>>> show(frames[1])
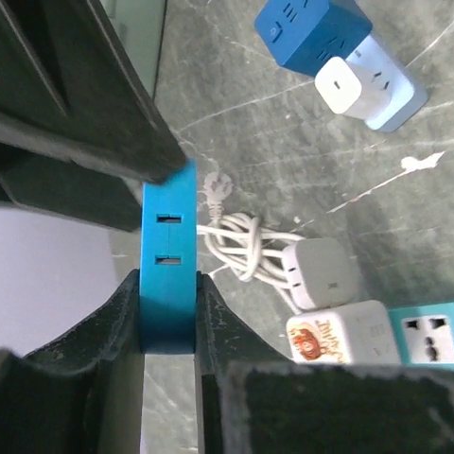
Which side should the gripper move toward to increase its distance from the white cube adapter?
Left
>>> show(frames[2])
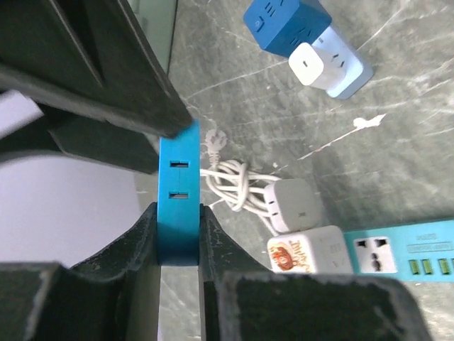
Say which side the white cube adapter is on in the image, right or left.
Right
